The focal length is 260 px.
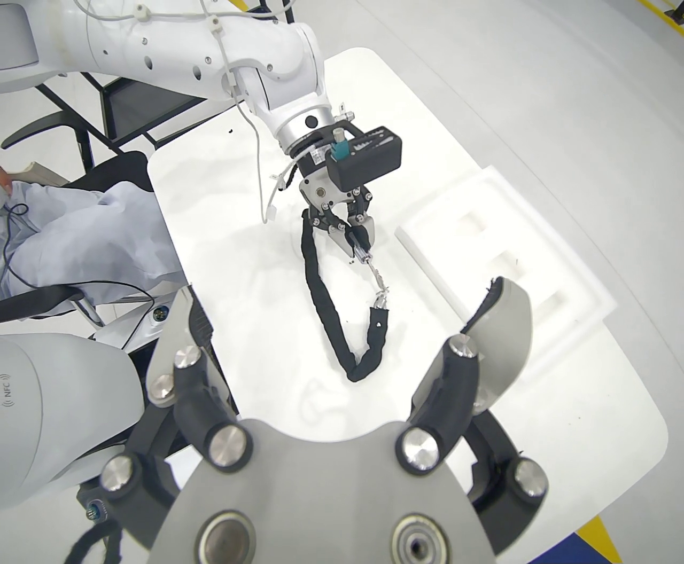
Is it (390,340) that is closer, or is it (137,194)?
(390,340)

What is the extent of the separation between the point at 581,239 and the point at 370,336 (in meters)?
1.161

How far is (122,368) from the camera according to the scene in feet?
1.396

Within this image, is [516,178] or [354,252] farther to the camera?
[516,178]

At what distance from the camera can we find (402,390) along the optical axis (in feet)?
1.330

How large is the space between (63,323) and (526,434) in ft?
6.269

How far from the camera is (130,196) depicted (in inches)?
20.42

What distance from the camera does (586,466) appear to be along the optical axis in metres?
0.346

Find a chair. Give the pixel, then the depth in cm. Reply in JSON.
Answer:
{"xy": [119, 164], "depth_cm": 76.1}

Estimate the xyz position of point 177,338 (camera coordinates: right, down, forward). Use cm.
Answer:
(-5.9, 2.5, 9.4)

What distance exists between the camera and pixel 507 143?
3.759 feet

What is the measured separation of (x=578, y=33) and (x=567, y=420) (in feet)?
7.163

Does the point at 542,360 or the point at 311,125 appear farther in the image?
the point at 542,360

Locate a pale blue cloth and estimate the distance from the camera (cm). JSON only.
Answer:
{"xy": [80, 235], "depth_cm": 49.9}

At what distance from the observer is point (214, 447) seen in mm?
56

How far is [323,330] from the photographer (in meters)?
0.441

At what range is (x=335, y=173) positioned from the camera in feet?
0.782

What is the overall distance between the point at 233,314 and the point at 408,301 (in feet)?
1.031

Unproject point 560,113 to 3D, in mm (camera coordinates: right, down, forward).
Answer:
(1120, -775, 1160)
